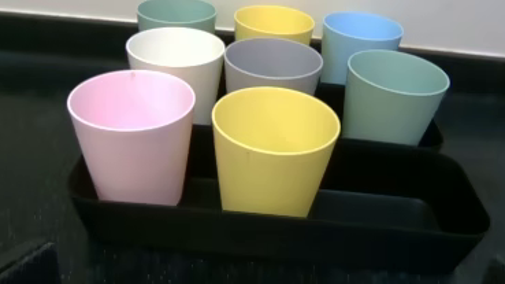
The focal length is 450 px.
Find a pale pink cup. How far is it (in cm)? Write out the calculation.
Position in the image: (129, 104)
Endpoints: (123, 200), (133, 70)
Size in pixels = sqrt((133 - 123)^2 + (200 - 70)^2) = 130 px
Real size: about 8.6 cm
Depth = focal length * real size / size in pixels = 450 * 8.6 / 130 = 29.8 cm
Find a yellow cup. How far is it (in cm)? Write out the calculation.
Position in the image: (275, 124)
Endpoints: (267, 212), (279, 88)
Size in pixels = sqrt((279 - 267)^2 + (212 - 88)^2) = 125 px
Real size: about 8.0 cm
Depth = focal length * real size / size in pixels = 450 * 8.0 / 125 = 28.8 cm
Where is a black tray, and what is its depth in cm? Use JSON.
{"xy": [422, 235], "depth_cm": 25.5}
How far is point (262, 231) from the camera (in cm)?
26.3
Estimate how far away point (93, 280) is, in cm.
26.2
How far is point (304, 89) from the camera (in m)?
0.331
